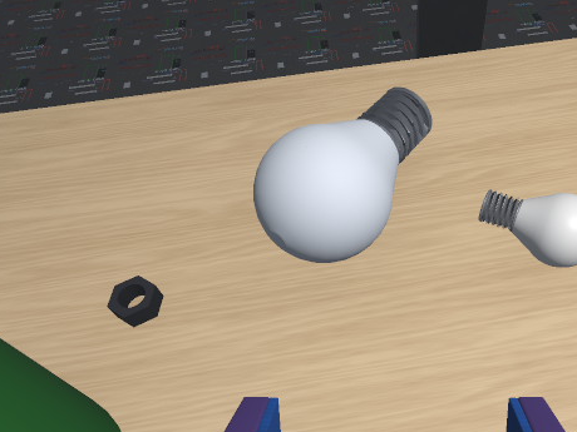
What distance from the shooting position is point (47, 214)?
251 millimetres

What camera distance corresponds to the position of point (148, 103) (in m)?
0.294

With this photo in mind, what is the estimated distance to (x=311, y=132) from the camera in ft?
0.584

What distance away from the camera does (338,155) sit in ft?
0.557

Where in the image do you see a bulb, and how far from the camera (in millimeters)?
(548, 226), 167 millimeters

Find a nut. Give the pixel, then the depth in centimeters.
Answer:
(129, 294), 20.9 centimeters

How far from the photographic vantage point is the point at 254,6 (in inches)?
84.72

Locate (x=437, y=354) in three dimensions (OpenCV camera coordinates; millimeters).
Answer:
(53, 50, 170)

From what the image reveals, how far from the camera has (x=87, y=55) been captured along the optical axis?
2089mm

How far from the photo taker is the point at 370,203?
17.2 centimetres

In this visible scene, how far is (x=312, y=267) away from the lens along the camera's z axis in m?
0.204

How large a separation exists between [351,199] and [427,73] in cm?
13.9

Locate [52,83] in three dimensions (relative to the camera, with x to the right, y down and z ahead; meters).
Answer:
(-0.821, -0.468, 2.002)
